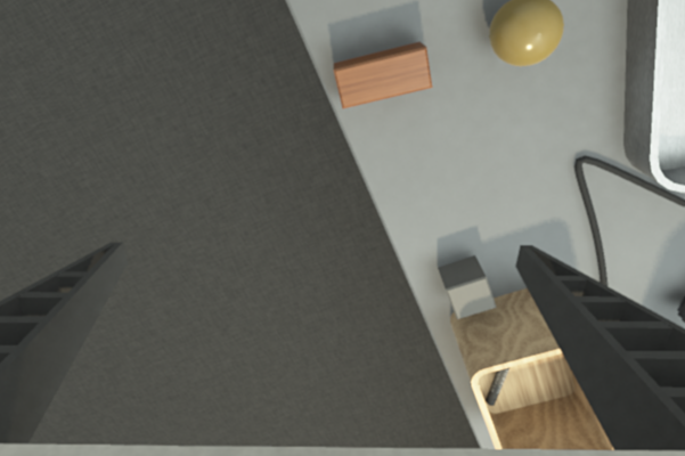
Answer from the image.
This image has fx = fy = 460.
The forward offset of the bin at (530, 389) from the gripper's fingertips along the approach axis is 22.2 cm.
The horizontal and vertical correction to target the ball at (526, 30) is 12.0 cm right and 3.4 cm up.
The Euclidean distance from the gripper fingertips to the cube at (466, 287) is 27.6 cm.
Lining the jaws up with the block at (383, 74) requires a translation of 4.0 cm right and 0.5 cm up.
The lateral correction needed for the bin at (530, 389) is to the right.
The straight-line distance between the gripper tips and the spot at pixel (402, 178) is 25.1 cm.
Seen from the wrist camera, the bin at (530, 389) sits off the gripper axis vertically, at 29.8 cm down.
